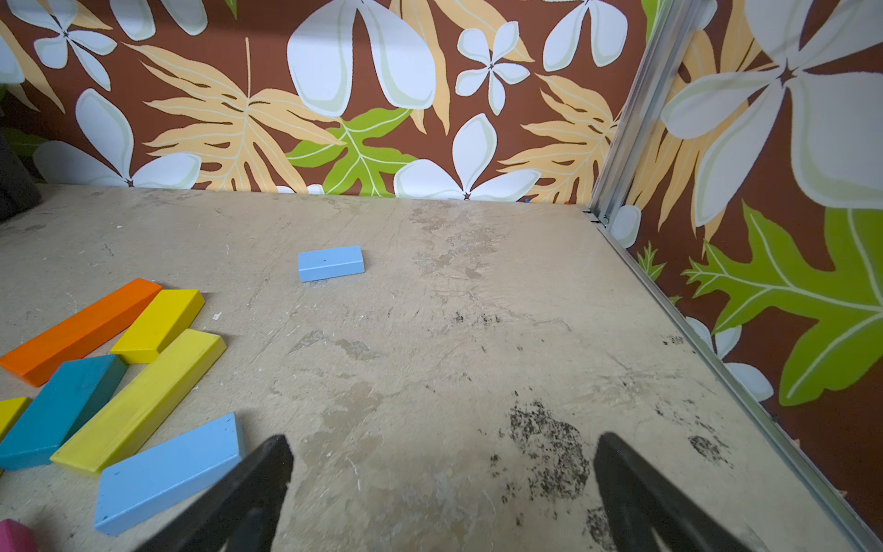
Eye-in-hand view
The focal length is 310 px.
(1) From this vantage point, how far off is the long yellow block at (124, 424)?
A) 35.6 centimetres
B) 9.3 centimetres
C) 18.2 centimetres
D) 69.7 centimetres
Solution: C) 18.2 centimetres
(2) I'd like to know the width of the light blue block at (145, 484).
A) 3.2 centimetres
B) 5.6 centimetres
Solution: A) 3.2 centimetres
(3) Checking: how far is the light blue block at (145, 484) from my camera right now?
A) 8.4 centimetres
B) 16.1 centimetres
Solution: B) 16.1 centimetres
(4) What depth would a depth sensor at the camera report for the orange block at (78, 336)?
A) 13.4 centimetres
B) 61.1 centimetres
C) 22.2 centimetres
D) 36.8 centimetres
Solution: C) 22.2 centimetres
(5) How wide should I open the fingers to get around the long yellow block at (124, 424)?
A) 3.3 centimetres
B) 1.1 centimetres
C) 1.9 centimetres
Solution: A) 3.3 centimetres
